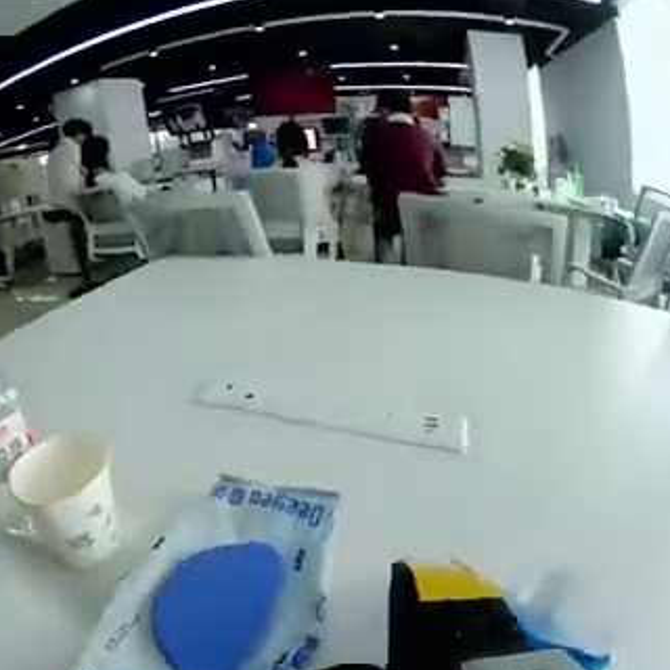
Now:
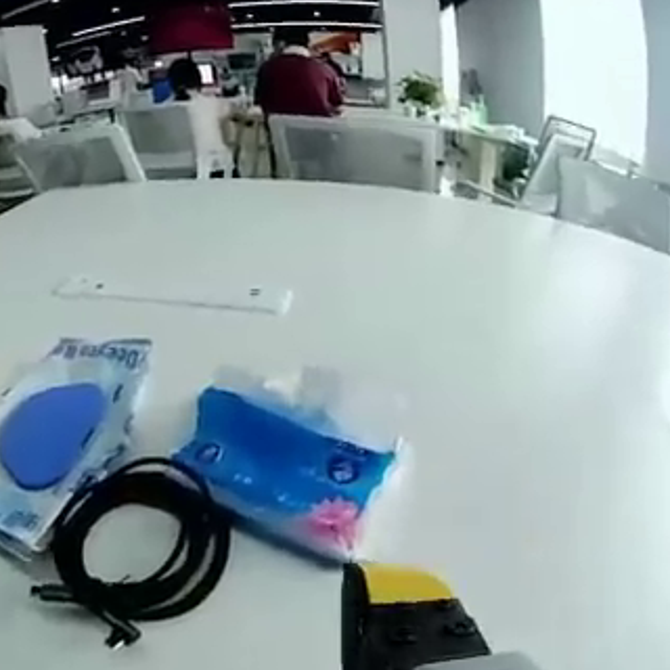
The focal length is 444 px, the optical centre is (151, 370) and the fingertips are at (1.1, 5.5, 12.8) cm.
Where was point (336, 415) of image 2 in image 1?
[560, 618]
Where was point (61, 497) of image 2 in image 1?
out of view
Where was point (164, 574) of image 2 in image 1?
out of view
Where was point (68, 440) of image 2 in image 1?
[244, 623]
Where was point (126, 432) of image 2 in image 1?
[318, 619]
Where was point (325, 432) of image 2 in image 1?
[547, 637]
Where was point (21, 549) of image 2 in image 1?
out of view
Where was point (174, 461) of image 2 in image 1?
out of view
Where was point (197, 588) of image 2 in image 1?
out of view
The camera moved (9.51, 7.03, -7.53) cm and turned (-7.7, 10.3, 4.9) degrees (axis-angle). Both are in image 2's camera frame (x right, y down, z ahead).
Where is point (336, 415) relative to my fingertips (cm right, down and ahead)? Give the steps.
Match in image 1: (560, 618)
Lens distortion: too large to triangulate
Depth by eye ≈ 26.9 cm
Right of the camera ≈ 11.9 cm
Down from the camera ≈ 2.9 cm
From the fingertips = (right, down, depth) - fingertips = (11.9, 2.9, 26.9) - (1.1, 5.5, 12.8) = (10.8, -2.6, 14.1) cm
Between the fingers? no
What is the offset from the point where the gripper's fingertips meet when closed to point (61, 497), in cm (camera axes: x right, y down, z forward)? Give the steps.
Match in image 1: out of view, so can't triangulate
Depth by eye ≈ 30.5 cm
Right of the camera ≈ -6.5 cm
Down from the camera ≈ 9.1 cm
From the fingertips = (right, down, depth) - fingertips = (-6.5, 9.1, 30.5) - (1.1, 5.5, 12.8) = (-7.6, 3.6, 17.7) cm
Between the fingers? no
